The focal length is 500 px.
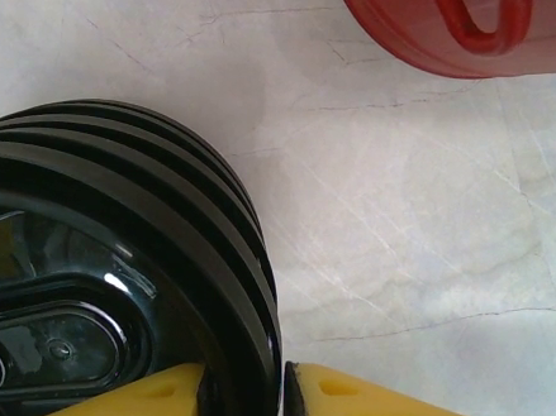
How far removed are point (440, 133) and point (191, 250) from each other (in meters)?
0.103

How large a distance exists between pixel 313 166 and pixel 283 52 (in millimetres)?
35

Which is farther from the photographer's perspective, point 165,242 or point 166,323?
point 166,323

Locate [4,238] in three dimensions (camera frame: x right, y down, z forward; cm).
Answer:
(-5.8, 0.6, 10.1)

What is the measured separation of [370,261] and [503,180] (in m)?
0.049

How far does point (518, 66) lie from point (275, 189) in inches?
2.88

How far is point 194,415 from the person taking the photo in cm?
7.2

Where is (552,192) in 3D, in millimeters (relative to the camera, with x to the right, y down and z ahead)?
(88, -5, 166)

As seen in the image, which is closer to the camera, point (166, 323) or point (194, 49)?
point (166, 323)

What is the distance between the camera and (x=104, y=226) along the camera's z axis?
0.076 m

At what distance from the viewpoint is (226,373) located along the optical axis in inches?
3.45

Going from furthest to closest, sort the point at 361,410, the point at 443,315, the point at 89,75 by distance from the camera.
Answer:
the point at 443,315 → the point at 89,75 → the point at 361,410

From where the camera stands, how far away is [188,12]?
0.139m

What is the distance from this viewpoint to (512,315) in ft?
0.571

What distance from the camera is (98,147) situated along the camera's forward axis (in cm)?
8.7

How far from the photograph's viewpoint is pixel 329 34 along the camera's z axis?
14.6 cm

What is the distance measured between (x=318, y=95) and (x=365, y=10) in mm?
27

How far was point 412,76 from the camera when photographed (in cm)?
15.1

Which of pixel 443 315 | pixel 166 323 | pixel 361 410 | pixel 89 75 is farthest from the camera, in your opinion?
pixel 443 315

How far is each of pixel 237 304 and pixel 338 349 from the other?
9.2 centimetres

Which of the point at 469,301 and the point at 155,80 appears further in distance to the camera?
the point at 469,301

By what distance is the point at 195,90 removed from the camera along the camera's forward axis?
144mm

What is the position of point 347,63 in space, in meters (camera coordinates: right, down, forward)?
(0.020, -0.043, 0.148)
